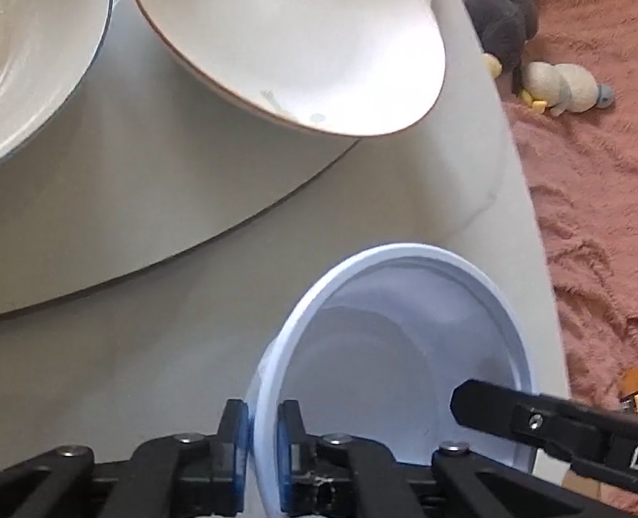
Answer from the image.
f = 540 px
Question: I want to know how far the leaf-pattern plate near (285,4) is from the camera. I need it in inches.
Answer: 10.8 inches.

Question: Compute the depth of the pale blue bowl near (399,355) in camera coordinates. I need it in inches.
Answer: 8.0 inches.

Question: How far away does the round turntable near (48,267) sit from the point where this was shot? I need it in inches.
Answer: 7.3 inches.

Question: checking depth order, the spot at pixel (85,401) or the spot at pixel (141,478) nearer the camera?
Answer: The spot at pixel (141,478).

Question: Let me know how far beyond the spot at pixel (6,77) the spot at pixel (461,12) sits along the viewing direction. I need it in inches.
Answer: 9.6 inches.

